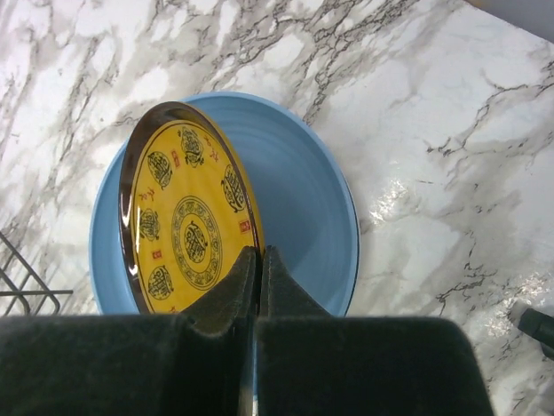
depth to the spot at pixel (411, 146)	22.3 cm
depth to the spot at pixel (71, 99)	34.4 cm
depth to the spot at pixel (49, 46)	36.5 cm
